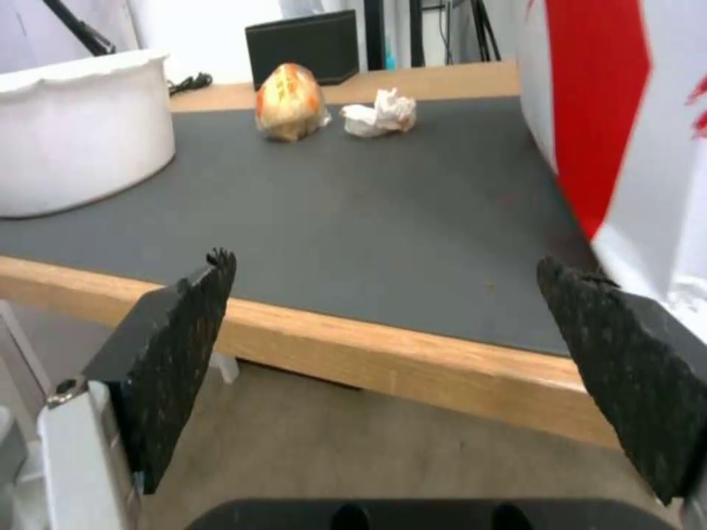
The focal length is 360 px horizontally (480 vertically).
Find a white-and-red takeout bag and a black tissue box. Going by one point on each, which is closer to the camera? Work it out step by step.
White-and-red takeout bag: pixel (626, 124), depth ≈ 14.5 cm
Black tissue box: pixel (302, 45), depth ≈ 68.7 cm
Comparison: 14.5 < 68.7
Answer: white-and-red takeout bag
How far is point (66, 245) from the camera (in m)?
0.286
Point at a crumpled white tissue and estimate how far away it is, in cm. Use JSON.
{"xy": [378, 112], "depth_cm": 38.3}
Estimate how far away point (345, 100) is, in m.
0.571
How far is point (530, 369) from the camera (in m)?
0.153
